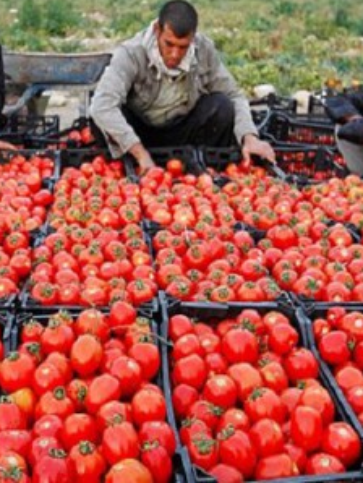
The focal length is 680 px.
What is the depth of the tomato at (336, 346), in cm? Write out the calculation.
Edge pixels: (333, 330), (333, 366)
Physical size: about 13.6 cm
Size in the image = 366 - 330 = 36 px
Depth = focal length * physical size / size in the image = 680 * 13.6 / 36 = 256.9 cm
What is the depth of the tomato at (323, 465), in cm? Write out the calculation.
Edge pixels: (306, 468), (344, 466)
Physical size: about 11.4 cm
Size in the image = sqrt((344 - 306)^2 + (468 - 466)^2) = 38 px
Depth = focal length * physical size / size in the image = 680 * 11.4 / 38 = 204.0 cm
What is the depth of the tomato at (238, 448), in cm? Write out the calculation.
Edge pixels: (244, 431), (245, 477)
Physical size: about 13.8 cm
Size in the image = sqrt((245 - 244)^2 + (477 - 431)^2) = 46 px
Depth = focal length * physical size / size in the image = 680 * 13.8 / 46 = 204.0 cm
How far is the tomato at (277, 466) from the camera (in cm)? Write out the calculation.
Edge pixels: (255, 475), (298, 468)
Physical size: about 12.9 cm
Size in the image = sqrt((298 - 255)^2 + (475 - 468)^2) = 44 px
Depth = focal length * physical size / size in the image = 680 * 12.9 / 44 = 199.4 cm
